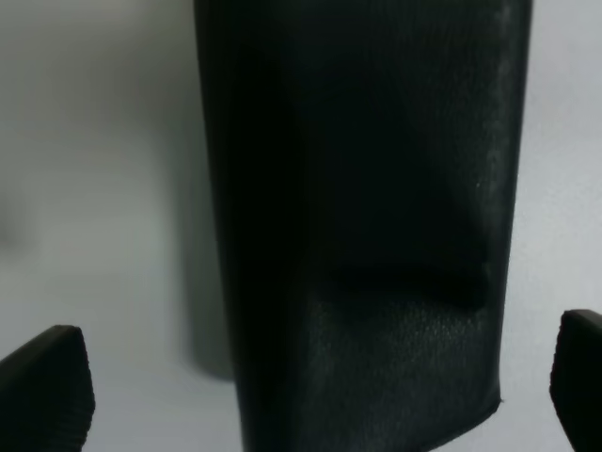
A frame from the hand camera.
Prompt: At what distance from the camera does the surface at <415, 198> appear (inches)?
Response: Its depth is about 5.6 inches.

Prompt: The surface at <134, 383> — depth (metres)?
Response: Somewhere near 0.171 metres.

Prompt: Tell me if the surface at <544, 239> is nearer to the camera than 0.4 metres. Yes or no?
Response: Yes.

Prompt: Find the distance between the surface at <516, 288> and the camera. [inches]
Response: The surface at <516, 288> sits about 6.9 inches away.

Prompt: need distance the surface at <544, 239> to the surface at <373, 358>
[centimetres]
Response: It comes to 6.5 centimetres.

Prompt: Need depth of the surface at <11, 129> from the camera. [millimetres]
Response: Roughly 141 millimetres.

